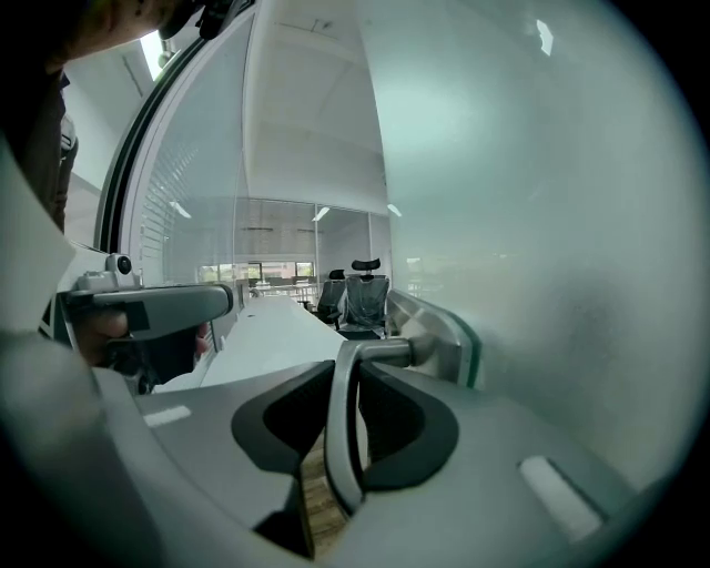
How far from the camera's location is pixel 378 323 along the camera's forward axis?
1.863 meters
